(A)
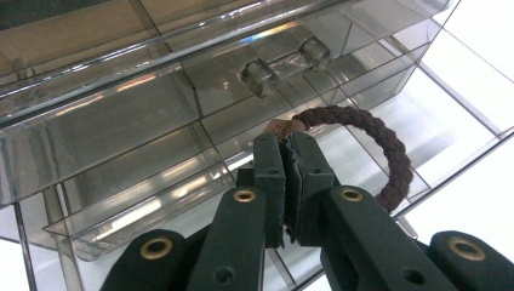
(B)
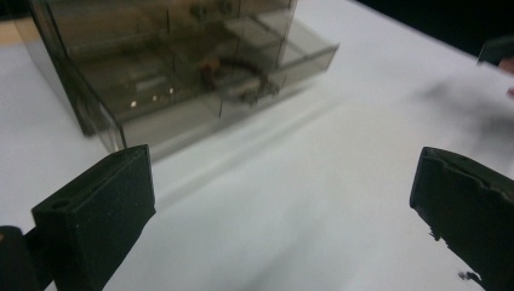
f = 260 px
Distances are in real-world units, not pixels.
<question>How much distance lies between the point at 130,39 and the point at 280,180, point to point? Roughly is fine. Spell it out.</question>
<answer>one hundred fifty-six millimetres</answer>
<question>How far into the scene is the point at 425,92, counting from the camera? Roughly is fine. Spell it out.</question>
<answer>three hundred sixty-four millimetres</answer>
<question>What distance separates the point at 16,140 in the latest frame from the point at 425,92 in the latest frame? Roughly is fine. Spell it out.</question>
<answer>four hundred fifty-five millimetres</answer>
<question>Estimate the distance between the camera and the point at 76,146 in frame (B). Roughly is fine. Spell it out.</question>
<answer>two hundred six millimetres</answer>
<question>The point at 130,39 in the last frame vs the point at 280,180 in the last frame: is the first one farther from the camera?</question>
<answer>no</answer>
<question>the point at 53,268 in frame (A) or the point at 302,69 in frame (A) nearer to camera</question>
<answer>the point at 302,69 in frame (A)</answer>
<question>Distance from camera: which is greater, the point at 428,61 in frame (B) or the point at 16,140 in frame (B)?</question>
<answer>the point at 428,61 in frame (B)</answer>
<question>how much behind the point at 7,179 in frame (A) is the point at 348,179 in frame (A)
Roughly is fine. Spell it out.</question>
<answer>ninety-four millimetres</answer>
